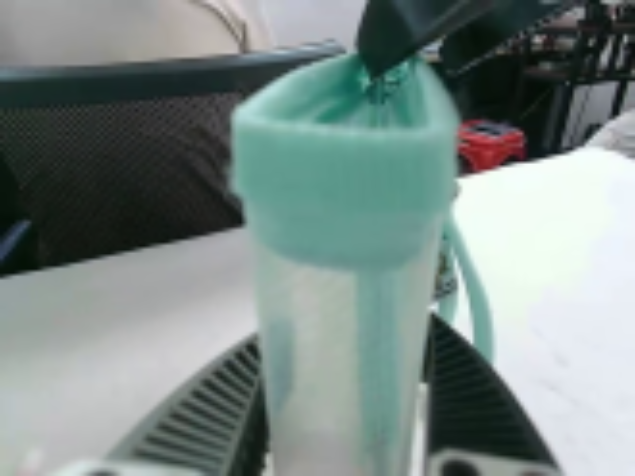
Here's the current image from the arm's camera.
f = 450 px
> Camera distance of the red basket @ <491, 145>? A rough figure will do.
It's roughly 69 inches from the lens.
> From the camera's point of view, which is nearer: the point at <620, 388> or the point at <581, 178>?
The point at <620, 388>, it seems.
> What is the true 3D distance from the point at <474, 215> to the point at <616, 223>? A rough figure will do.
They're about 5 inches apart.
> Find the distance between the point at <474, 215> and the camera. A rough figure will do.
The depth is 19 inches.
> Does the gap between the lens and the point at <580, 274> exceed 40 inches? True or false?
false
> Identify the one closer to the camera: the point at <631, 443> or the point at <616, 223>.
Looks like the point at <631, 443>.
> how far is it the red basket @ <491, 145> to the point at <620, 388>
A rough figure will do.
Somewhere around 63 inches.
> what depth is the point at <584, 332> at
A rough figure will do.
Estimated at 13 inches.
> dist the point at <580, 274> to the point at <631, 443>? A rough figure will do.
They're about 7 inches apart.
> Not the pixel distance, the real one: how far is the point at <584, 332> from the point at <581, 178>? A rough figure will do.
~13 inches
